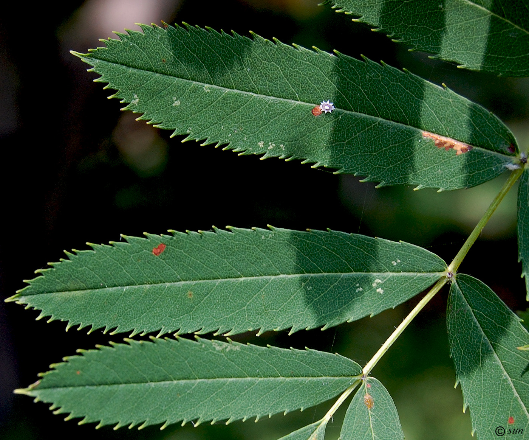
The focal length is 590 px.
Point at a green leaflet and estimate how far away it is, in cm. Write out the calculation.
Position in the image: (284, 104)
Edge pixels: (75, 53), (513, 152)
Size in pixels = √((513 − 75)² + (152 − 53)²) = 449 px
Actual size ≈ 5.3 cm
Depth = focal length × actual size ÷ size in pixels = 590 × 5.3 ÷ 449 = 7.0 cm
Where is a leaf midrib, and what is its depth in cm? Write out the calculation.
Position in the image: (262, 96)
Edge pixels: (75, 52), (500, 153)
Size in pixels = √((500 − 75)² + (153 − 52)²) = 437 px
Actual size ≈ 5.2 cm
Depth = focal length × actual size ÷ size in pixels = 590 × 5.2 ÷ 437 = 7.0 cm
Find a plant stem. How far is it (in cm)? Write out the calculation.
Position in the image: (433, 289)
Edge pixels: (326, 421), (522, 167)
Size in pixels = √((522 − 326)² + (421 − 167)²) = 321 px
Actual size ≈ 3.9 cm
Depth = focal length × actual size ÷ size in pixels = 590 × 3.9 ÷ 321 = 7.2 cm
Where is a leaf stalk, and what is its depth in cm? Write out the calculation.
Position in the image: (484, 221)
Edge pixels: (449, 272), (521, 167)
Size in pixels = √((521 − 449)² + (272 − 167)²) = 127 px
Actual size ≈ 1.5 cm
Depth = focal length × actual size ÷ size in pixels = 590 × 1.5 ÷ 127 = 7.0 cm
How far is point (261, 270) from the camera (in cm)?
7.0
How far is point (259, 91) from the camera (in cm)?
7.0
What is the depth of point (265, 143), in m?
0.070
